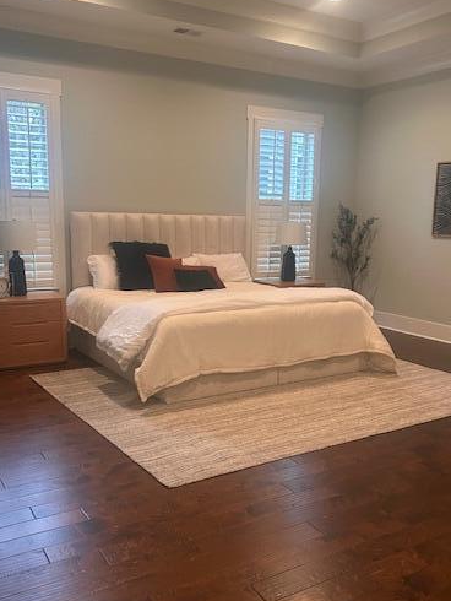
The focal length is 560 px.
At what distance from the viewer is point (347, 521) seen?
247cm

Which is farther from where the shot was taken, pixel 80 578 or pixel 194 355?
pixel 194 355

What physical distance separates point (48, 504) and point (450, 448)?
2.24 metres

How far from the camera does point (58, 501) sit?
8.59 feet

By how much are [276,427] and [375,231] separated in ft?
13.7

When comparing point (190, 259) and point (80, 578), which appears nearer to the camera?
point (80, 578)

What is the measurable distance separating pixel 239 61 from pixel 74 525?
5104 millimetres

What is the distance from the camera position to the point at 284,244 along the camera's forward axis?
21.0ft

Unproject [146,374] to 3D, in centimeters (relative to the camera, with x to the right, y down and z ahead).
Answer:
(-53, 50, 377)

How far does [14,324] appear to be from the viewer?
474cm

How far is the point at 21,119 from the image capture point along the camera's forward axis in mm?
5112

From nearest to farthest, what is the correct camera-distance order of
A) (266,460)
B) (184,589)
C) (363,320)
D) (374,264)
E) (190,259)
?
(184,589)
(266,460)
(363,320)
(190,259)
(374,264)

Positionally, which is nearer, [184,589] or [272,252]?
[184,589]

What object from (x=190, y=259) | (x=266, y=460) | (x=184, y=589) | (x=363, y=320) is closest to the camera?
(x=184, y=589)

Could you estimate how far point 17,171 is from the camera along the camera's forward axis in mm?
5143

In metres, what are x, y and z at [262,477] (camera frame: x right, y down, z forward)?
(0.19, 0.91, 2.87)

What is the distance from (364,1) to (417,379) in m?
3.40

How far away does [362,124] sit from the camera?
7.15 meters

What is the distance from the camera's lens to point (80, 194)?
18.1 feet

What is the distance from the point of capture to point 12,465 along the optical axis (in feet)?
9.82

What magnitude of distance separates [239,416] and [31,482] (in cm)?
141

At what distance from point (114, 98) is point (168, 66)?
69 centimetres

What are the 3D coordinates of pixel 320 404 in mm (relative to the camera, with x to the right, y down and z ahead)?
(676, 738, 3989)
